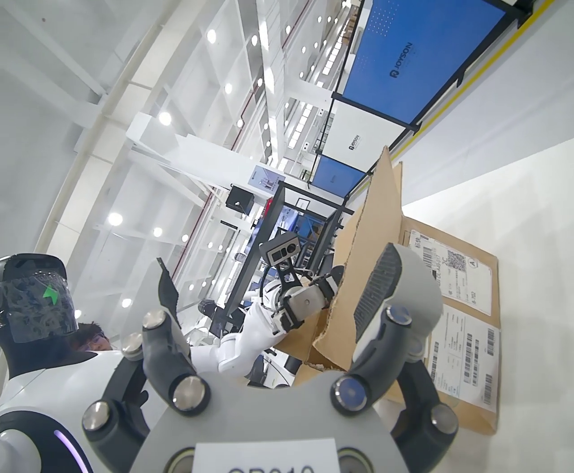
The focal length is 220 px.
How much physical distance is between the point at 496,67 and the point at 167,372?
2.589 metres

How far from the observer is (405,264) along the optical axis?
0.078 meters

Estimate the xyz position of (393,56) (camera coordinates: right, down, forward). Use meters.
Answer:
(1.123, -1.794, 2.064)

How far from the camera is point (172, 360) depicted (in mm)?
66

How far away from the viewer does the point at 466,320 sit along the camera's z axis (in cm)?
27.0

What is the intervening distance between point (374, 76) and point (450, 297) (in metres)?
2.918

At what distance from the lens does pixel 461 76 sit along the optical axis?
195.6 centimetres

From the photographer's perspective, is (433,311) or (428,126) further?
(428,126)

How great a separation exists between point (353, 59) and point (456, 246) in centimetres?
281.0

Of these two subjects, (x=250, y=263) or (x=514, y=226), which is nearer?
(x=514, y=226)

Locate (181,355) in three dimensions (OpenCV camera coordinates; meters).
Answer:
(-0.032, 0.039, 0.069)

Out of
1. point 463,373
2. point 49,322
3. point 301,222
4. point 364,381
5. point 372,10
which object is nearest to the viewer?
point 364,381

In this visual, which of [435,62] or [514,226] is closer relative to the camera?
[514,226]

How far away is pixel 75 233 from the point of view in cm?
361.8

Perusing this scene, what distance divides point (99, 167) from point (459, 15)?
16.659ft

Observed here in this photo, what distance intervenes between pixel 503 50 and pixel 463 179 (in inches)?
44.69

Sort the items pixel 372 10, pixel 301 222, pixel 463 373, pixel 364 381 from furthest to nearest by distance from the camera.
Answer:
1. pixel 301 222
2. pixel 372 10
3. pixel 463 373
4. pixel 364 381

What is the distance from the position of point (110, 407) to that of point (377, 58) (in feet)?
9.868

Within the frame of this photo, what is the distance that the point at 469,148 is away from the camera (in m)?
1.515

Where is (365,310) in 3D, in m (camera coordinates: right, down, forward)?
(0.036, 0.033, 0.094)

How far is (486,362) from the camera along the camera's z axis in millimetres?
249

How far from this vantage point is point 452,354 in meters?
0.254

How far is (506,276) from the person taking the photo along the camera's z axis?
0.903 feet
